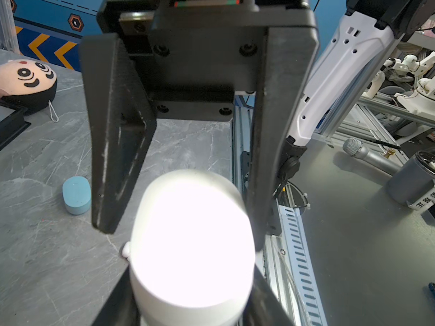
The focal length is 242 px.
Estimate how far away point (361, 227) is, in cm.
51.1
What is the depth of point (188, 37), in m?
0.109
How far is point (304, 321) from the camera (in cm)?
34.8
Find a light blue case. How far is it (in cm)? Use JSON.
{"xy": [76, 194], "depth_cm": 38.4}
